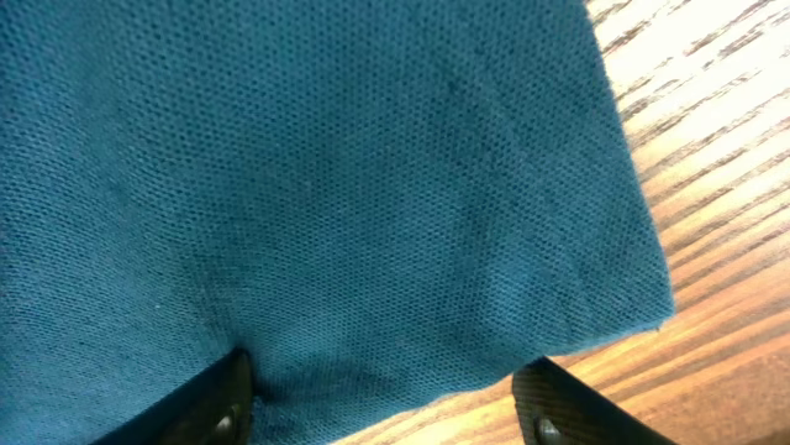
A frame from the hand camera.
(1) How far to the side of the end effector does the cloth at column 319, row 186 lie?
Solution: That's 13 mm to the left.
